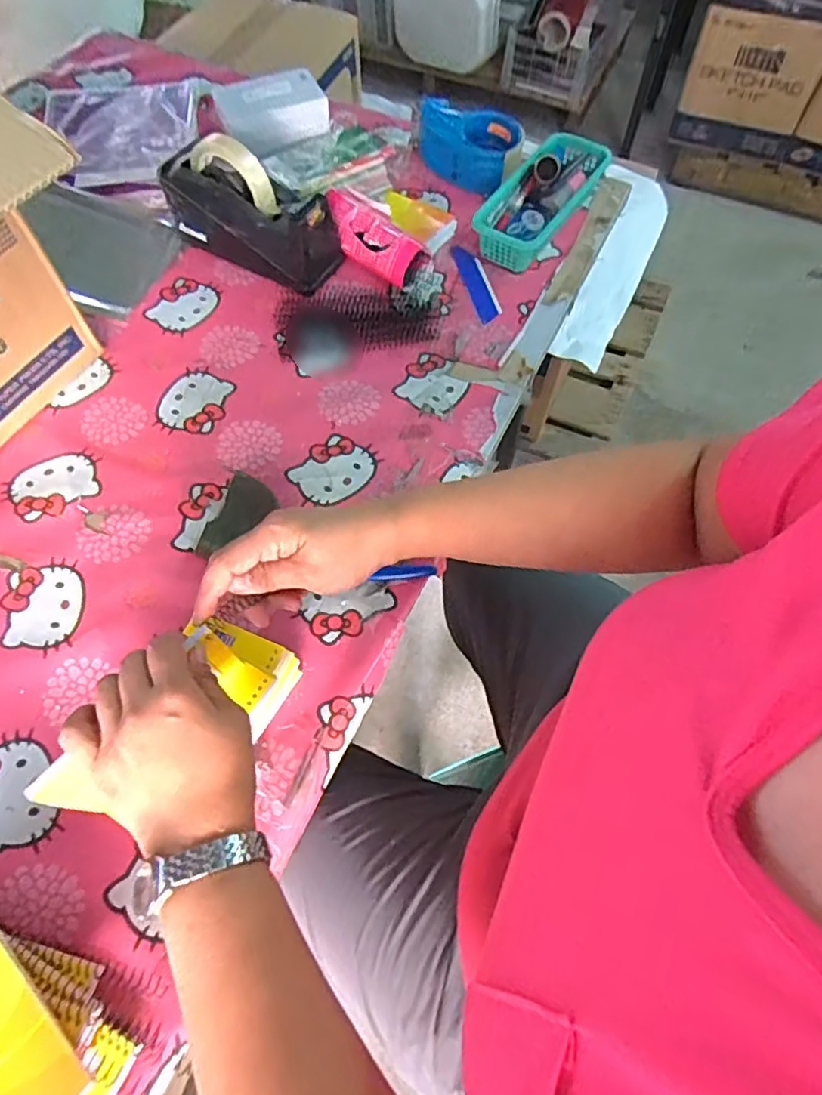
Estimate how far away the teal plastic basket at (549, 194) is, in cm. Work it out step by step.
Opposite edges: (591, 140), (485, 259)
True size ≈ 20.3 cm
Size in pixels = √((591 − 485)² + (259 − 140)²) = 159 px
Focal length ≈ 600 px
Distance from the camera = focal length × true size ÷ size in pixels = 600 × 20.3 ÷ 159 = 76.6 cm
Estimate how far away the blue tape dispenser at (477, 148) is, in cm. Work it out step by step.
Opposite edges: (417, 130), (520, 152)
True size ≈ 13.9 cm
Size in pixels = √((520 − 417)² + (152 − 130)²) = 105 px
Distance from the camera = focal length × true size ÷ size in pixels = 600 × 13.9 ÷ 105 = 79.4 cm
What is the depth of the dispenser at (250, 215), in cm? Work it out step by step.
Opposite edges: (166, 161), (338, 269)
True size ≈ 23.6 cm
Size in pixels = √((338 − 166)² + (269 − 161)²) = 203 px
Distance from the camera = focal length × true size ÷ size in pixels = 600 × 23.6 ÷ 203 = 69.8 cm
